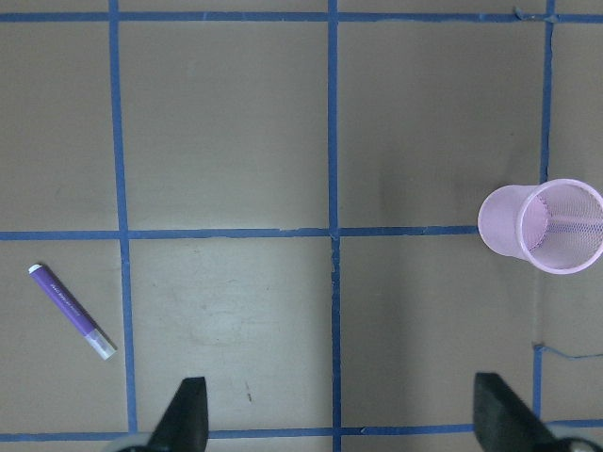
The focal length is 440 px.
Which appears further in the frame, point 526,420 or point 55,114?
point 55,114

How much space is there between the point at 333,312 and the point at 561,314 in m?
0.27

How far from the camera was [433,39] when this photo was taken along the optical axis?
484 millimetres

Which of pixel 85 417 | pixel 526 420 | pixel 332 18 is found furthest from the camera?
pixel 85 417

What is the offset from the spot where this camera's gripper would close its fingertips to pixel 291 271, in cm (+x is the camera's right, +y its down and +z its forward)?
(-2.7, -0.7, 34.4)

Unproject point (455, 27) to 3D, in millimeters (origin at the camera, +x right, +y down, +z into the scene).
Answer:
(168, -222, 483)

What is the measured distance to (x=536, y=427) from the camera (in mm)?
111

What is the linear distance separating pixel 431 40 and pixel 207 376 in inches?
18.16

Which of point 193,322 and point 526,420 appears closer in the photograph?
point 526,420

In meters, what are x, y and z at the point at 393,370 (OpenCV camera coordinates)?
(0.105, 0.168, 0.513)

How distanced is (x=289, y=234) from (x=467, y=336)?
240 mm

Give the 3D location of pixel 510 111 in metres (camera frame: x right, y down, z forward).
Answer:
(0.231, -0.130, 0.490)

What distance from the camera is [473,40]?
0.48 meters

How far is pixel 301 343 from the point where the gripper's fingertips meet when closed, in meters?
0.36

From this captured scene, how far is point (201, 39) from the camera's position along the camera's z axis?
0.48 m

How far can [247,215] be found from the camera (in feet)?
1.64

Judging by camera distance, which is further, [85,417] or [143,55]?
[85,417]

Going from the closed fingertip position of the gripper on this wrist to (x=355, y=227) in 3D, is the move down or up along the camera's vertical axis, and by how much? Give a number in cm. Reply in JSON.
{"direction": "up", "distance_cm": 5.8}

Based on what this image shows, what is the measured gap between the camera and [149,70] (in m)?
0.49

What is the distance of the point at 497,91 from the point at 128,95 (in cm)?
41.3

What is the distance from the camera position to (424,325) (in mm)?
509

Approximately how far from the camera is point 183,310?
50.8 cm

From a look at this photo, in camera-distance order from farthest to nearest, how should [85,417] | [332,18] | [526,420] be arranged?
[85,417]
[332,18]
[526,420]

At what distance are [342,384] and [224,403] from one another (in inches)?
5.55

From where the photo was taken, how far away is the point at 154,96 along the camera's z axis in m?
0.49

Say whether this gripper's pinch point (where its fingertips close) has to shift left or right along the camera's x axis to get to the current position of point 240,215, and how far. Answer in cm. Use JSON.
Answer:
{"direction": "left", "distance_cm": 8.5}

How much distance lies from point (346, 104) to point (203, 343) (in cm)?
32.1
